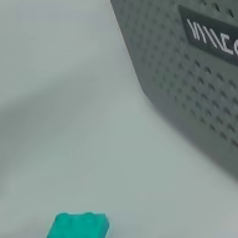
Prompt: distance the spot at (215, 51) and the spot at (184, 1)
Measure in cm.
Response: Approx. 2.8 centimeters

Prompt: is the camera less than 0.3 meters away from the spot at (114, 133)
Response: No

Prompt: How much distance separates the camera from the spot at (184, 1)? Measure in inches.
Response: Approx. 14.4 inches

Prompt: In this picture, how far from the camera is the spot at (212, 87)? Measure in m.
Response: Approx. 0.390 meters

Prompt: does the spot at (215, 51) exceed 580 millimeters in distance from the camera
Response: No

